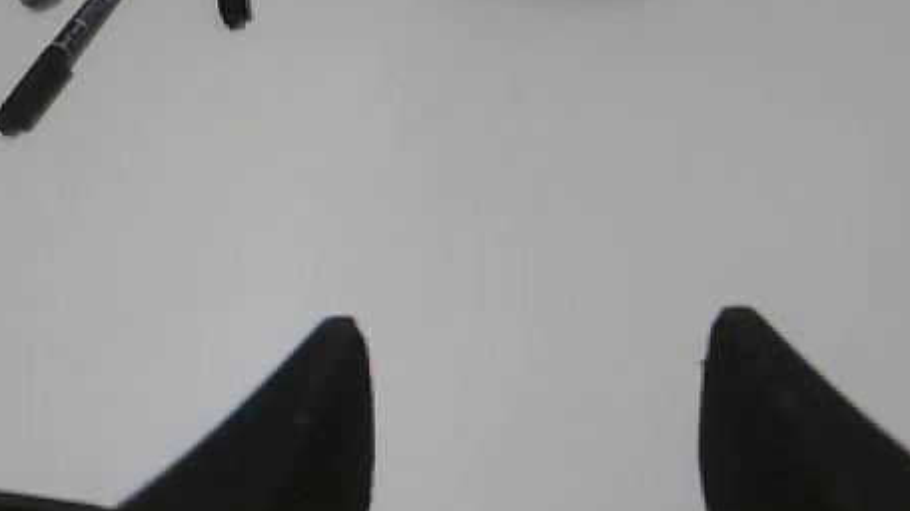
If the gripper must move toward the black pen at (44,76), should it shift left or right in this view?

Left.

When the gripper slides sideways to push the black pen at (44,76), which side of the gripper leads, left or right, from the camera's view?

Left.

